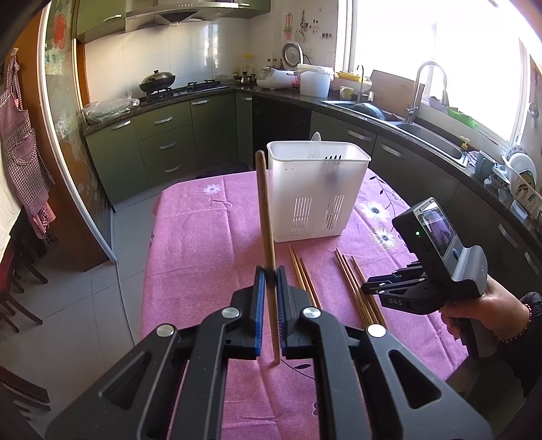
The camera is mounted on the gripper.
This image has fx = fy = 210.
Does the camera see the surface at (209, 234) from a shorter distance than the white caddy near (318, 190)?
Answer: No
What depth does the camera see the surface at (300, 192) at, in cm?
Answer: 28.3 cm or so.
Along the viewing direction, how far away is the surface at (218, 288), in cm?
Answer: 28.8 cm or so.
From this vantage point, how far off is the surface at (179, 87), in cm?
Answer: About 160.4 cm.
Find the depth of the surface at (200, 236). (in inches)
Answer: It's 14.3 in away.
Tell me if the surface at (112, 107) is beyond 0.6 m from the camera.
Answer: Yes
